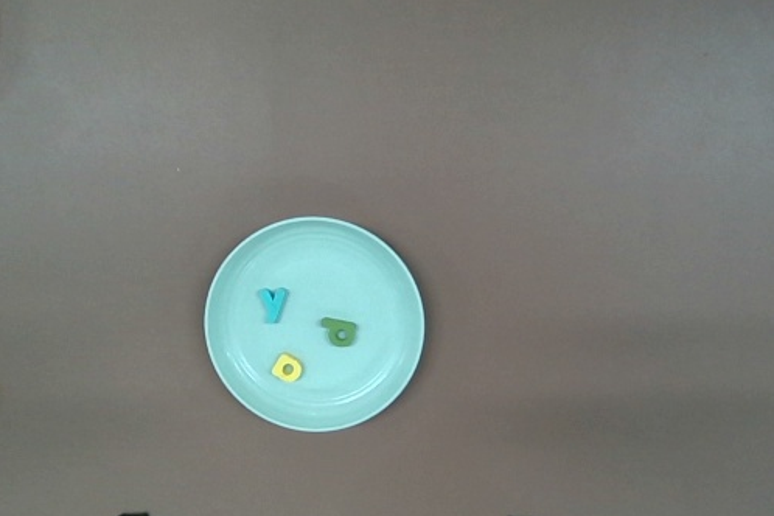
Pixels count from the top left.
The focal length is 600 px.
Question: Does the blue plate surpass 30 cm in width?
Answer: no

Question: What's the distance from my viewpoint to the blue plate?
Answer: Around 56.9 cm.

